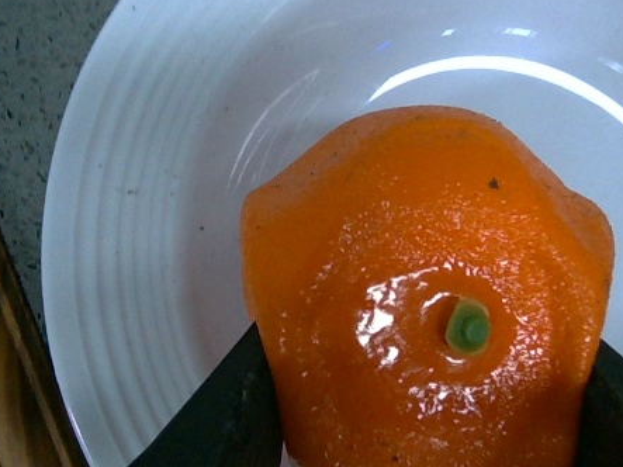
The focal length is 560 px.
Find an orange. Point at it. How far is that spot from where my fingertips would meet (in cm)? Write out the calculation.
Where the fingertips would meet: at (417, 329), depth ≈ 10.2 cm
Orange: at (419, 232), depth ≈ 8.0 cm
Ahead = object depth - fingertip depth = 8.0 - 10.2 = -2.2 cm
Right of the fingertips ≈ -0.2 cm
Down from the fingertips ≈ -1.8 cm
Straight-line distance = √(ahead² + right² + down²) = √((-2.2)² + (-0.2)² + (-1.8)²) = 2.8 cm
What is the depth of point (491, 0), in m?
0.154
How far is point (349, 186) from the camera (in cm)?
8.4
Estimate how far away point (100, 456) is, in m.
0.122
